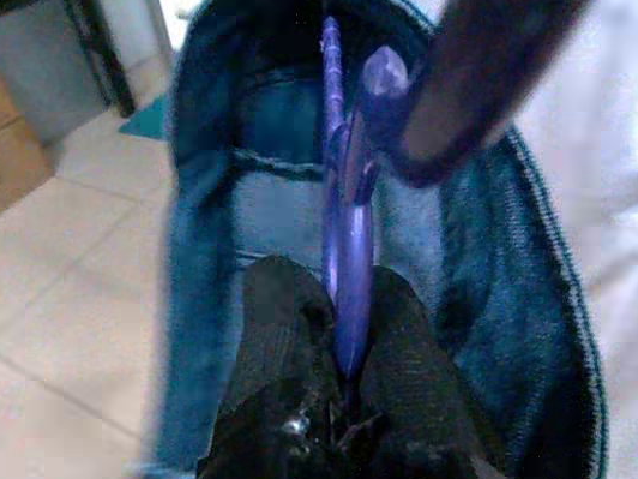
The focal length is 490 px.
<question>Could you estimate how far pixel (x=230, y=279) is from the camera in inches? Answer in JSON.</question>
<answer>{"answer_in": 7.6}</answer>
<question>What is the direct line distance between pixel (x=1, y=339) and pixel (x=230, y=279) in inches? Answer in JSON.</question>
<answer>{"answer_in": 42.6}</answer>
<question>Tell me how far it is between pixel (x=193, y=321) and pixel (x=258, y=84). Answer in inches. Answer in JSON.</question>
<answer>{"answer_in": 3.7}</answer>
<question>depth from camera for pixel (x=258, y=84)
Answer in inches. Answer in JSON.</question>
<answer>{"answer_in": 7.1}</answer>
